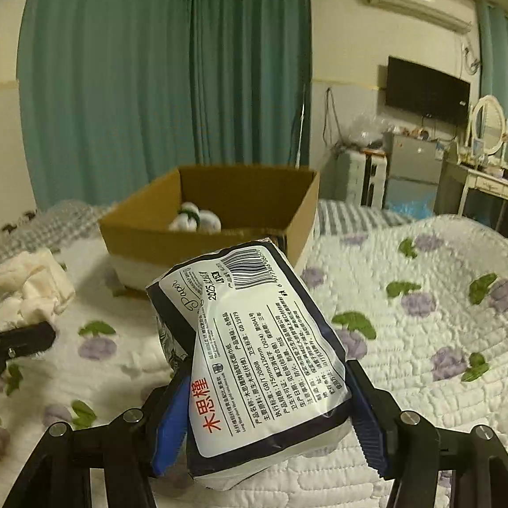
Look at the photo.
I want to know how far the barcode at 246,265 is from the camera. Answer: The barcode at 246,265 sits 5.5 inches from the camera.
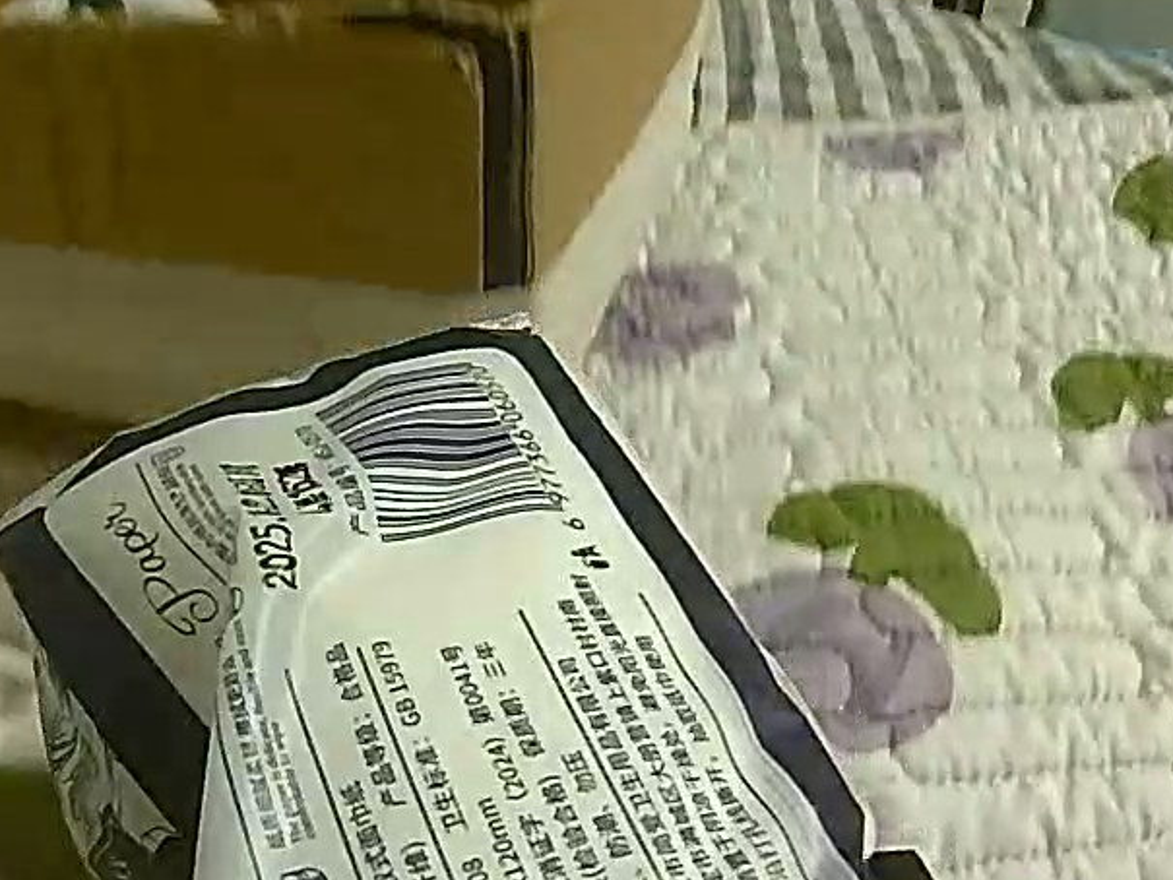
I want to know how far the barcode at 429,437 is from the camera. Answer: The barcode at 429,437 sits 5.5 inches from the camera.
